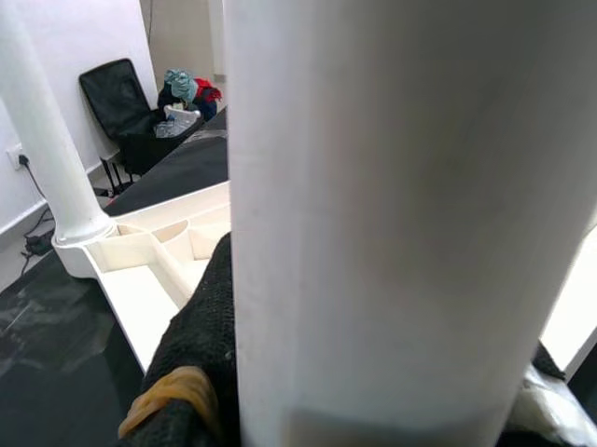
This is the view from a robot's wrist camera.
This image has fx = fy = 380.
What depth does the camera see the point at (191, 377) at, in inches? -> 3 in.
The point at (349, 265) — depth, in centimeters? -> 6 cm.
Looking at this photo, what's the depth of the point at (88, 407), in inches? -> 10 in.
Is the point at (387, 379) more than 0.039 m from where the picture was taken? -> Yes.
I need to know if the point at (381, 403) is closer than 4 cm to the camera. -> No.
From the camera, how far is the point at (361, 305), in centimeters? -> 6 cm.
